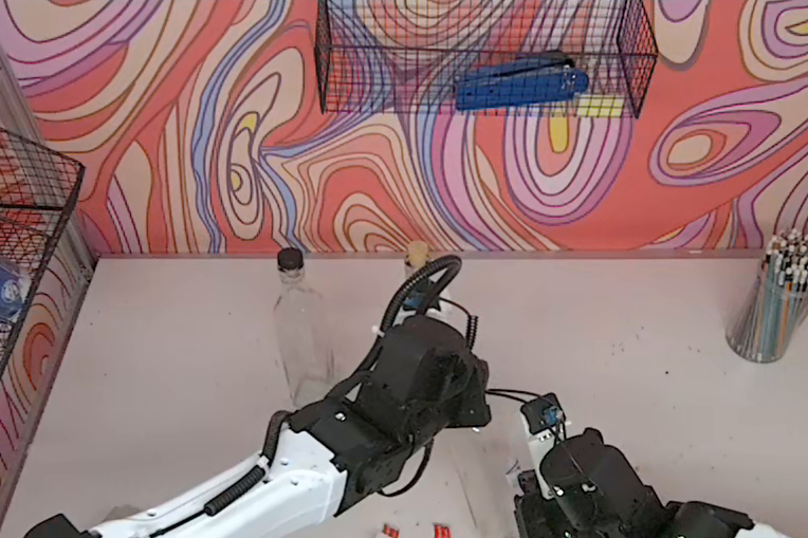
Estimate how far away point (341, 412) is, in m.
0.62
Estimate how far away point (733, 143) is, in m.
1.12
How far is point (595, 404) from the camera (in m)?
1.06
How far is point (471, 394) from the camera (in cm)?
74.1
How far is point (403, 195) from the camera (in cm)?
118.8
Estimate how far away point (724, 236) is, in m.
1.26
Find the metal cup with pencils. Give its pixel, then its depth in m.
(792, 267), 0.970 m
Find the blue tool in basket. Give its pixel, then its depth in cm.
(530, 82), 82.8 cm
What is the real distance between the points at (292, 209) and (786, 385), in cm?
76.7
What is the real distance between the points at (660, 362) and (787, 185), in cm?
34.5
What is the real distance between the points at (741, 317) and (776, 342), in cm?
5.7
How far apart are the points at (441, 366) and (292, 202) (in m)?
0.64
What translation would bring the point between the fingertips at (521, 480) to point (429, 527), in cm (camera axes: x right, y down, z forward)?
-9.8, 7.7, 10.0
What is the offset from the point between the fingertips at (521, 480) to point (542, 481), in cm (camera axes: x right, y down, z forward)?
-0.9, -3.8, -20.2
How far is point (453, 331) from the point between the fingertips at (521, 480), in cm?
25.2
